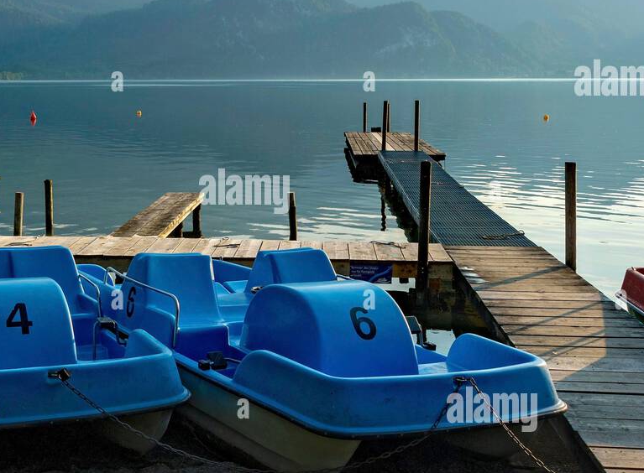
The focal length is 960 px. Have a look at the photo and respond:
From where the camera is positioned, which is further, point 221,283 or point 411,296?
point 411,296

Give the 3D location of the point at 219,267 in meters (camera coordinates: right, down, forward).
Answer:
(-1.52, 0.47, 14.13)

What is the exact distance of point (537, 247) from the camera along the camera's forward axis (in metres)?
18.8

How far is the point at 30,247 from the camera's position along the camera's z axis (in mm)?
11515

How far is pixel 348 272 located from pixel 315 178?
25.9m

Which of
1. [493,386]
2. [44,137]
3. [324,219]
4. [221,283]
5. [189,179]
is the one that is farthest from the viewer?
[44,137]

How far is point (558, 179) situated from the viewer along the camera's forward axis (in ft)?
138

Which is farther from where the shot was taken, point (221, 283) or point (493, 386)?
point (221, 283)

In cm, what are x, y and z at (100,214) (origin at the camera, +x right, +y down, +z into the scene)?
(-726, -73, 3096)

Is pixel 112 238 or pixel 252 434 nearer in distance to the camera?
pixel 252 434

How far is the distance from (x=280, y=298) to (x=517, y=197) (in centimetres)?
2813

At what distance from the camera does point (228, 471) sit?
8987mm

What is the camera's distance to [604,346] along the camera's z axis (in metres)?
11.8

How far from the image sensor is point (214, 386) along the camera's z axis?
30.8 feet

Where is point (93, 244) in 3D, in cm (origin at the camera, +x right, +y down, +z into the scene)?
(-432, 15, 1787)

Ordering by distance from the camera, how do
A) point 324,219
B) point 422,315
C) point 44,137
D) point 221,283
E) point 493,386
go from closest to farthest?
point 493,386 → point 221,283 → point 422,315 → point 324,219 → point 44,137

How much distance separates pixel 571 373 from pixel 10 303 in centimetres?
593

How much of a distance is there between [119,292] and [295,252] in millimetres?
2235

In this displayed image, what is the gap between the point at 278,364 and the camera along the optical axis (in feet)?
27.9

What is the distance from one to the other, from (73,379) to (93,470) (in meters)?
0.98

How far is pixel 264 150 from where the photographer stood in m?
55.7

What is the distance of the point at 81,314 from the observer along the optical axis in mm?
11133

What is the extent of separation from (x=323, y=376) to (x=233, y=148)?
48911 mm
